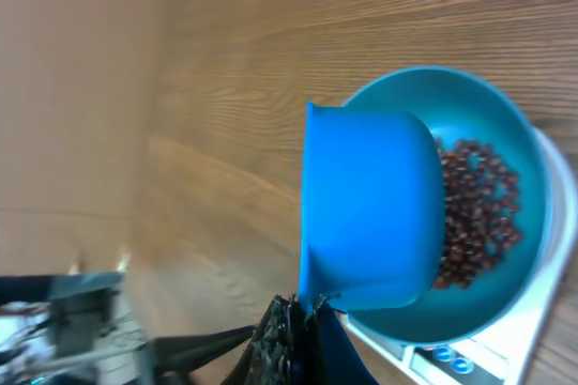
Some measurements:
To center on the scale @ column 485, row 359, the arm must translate right.
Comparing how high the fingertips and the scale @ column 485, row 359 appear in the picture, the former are higher.
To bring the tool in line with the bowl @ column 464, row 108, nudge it right.
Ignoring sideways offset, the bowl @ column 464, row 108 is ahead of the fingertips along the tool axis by 15.9 cm.
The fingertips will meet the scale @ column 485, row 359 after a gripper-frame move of 12.2 cm right, 13.7 cm down and 9.9 cm forward.
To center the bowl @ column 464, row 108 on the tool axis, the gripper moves 10.1 cm right and 2.6 cm up.
